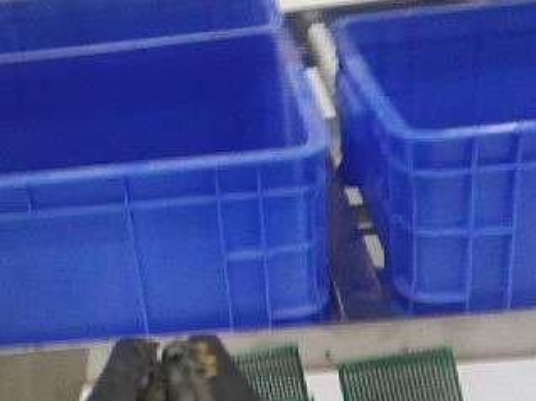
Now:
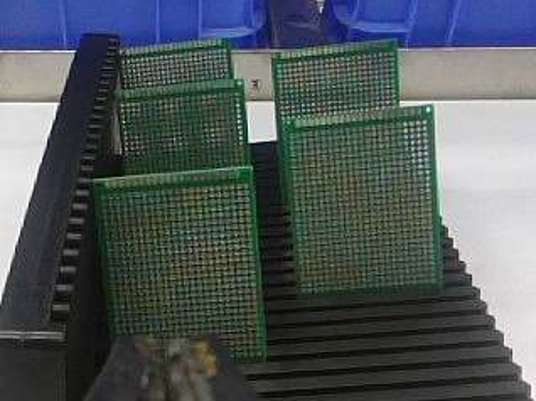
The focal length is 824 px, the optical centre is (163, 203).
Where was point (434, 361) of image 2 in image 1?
out of view
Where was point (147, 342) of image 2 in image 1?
on the gripper
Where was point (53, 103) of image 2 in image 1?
hidden
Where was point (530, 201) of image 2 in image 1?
out of view
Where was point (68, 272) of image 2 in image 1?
out of view
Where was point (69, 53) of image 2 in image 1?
hidden
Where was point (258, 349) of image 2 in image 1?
out of view
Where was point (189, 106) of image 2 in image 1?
out of view
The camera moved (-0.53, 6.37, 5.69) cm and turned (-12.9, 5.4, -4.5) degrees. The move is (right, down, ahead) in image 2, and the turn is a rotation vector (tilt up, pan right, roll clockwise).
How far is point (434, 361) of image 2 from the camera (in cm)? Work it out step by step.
Same point in image 1: out of view, so can't triangulate
Depth ≈ 30.6 cm
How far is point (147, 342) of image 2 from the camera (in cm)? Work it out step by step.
Same point in image 1: it moves with the camera, so can't triangulate
Depth ≈ 12.3 cm
